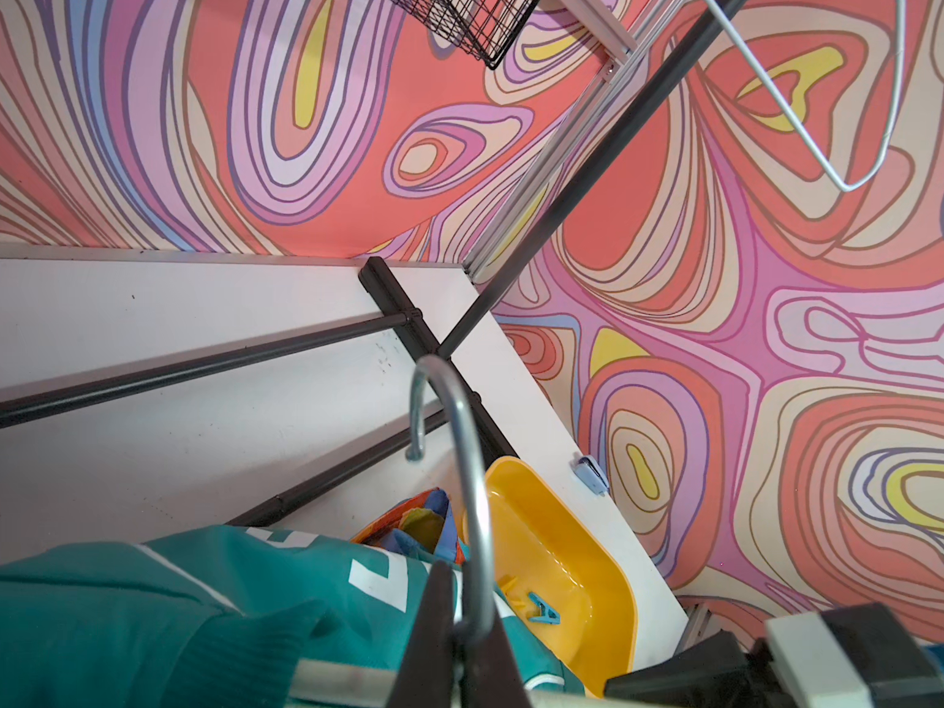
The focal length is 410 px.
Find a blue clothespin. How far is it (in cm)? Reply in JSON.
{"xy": [586, 469], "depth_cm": 68.5}
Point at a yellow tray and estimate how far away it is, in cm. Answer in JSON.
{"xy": [554, 563], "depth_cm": 55.1}
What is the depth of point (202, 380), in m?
0.436
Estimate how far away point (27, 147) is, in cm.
38.1
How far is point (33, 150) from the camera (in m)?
0.385
